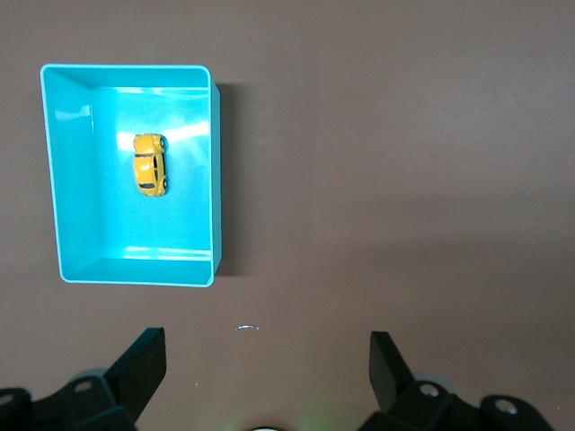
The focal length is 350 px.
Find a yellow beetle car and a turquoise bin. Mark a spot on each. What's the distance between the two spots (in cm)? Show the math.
Yellow beetle car: pixel (148, 144), depth ≈ 56.9 cm
Turquoise bin: pixel (120, 235), depth ≈ 62.5 cm
Offset in the image plane ≈ 17.0 cm
Depth offset = 62.5 - 56.9 = 5.6 cm
Straight-line distance = √(offset in the image plane² + depth offset²) = √(17.0² + 5.6²) = 17.9 cm
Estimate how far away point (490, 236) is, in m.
0.610
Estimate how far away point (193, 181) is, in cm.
60.5
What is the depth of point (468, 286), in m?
0.627
